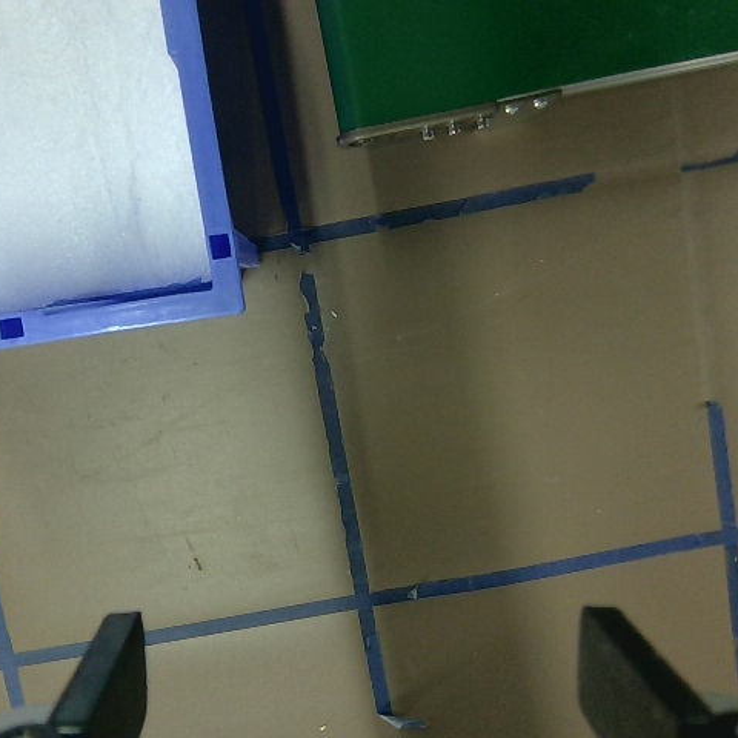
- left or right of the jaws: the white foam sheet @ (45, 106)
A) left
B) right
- A)
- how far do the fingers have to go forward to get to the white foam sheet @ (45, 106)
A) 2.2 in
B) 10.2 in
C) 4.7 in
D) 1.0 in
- B)
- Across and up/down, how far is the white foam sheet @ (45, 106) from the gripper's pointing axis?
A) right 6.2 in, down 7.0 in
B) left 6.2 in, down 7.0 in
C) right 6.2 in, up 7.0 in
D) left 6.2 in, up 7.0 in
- D)
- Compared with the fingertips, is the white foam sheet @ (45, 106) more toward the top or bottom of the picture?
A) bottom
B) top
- B)
